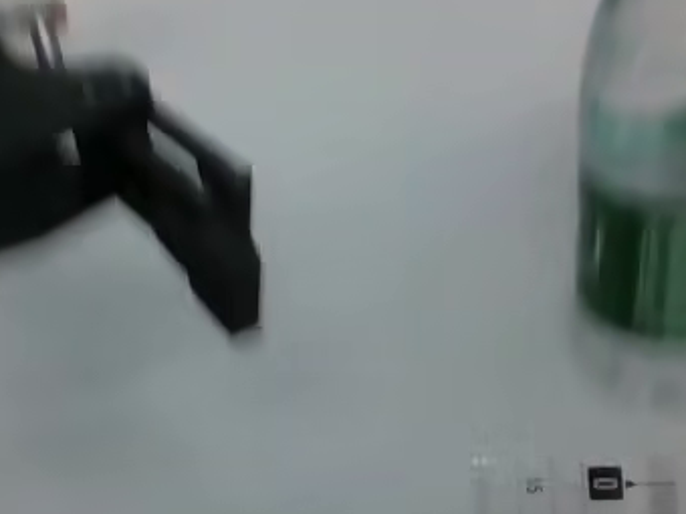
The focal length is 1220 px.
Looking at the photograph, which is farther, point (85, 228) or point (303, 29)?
point (303, 29)

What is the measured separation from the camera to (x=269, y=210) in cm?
50.4

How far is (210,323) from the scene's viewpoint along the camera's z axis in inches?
17.92

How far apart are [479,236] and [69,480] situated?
0.182 meters

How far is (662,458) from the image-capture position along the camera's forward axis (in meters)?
0.384

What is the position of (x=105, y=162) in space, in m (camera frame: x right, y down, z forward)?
(-0.059, -0.024, 0.303)

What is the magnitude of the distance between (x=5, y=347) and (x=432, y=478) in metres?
0.176

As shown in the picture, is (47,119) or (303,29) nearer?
(47,119)

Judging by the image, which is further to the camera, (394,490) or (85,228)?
(85,228)

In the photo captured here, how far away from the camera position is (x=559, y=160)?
508 millimetres

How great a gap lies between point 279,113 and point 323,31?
7.1cm

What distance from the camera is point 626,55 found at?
33.5 centimetres

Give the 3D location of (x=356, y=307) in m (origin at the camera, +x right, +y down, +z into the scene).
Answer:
(0.005, 0.019, 0.454)

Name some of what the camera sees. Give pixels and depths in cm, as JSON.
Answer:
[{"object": "bottle", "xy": [680, 144], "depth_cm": 34.0}]

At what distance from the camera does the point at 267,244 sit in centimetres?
48.7

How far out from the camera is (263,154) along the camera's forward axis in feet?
1.756

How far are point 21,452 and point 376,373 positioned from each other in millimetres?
126

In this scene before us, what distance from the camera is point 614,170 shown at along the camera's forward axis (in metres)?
0.355
